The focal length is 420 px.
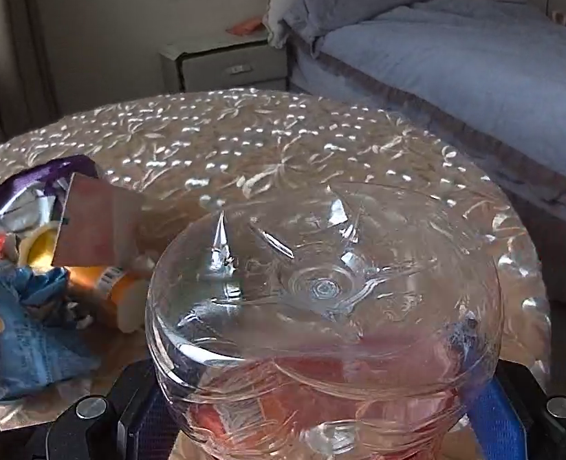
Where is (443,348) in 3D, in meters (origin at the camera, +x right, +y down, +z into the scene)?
(0.031, 0.023, 0.076)

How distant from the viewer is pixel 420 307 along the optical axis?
0.080 m

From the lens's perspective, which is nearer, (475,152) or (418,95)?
(475,152)

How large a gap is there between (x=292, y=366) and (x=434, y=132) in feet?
3.634

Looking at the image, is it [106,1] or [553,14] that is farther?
[553,14]

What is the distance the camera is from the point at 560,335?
0.811 metres

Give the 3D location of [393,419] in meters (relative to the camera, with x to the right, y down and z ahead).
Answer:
(0.021, 0.037, 0.075)

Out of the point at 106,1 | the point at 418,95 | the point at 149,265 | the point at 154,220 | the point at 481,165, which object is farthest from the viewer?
the point at 106,1

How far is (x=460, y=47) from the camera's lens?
42.73 inches

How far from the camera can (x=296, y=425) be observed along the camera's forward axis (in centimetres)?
7.7

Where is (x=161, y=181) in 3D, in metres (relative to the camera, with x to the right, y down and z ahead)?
(-0.125, -0.048, 0.418)

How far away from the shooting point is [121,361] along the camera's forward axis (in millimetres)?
235

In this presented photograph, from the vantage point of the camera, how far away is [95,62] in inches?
66.02

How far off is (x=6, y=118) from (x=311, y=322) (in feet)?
5.143

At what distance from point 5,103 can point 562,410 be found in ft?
5.261

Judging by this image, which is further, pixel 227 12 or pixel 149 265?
pixel 227 12

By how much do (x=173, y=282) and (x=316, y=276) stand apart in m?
0.033

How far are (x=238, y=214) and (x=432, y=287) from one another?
0.165 ft

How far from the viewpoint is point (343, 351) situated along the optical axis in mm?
75

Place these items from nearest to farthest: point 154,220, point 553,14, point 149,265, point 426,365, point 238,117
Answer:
point 426,365 < point 149,265 < point 154,220 < point 238,117 < point 553,14

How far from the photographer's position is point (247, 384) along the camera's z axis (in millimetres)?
78

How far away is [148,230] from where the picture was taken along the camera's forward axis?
1.135 feet

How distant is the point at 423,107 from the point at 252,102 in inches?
26.26
